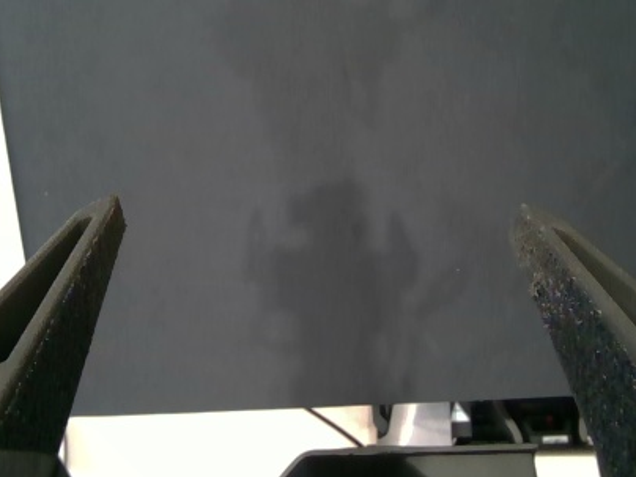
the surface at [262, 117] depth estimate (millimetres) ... 396
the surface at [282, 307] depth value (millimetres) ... 417
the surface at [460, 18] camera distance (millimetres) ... 384
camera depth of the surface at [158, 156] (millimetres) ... 401
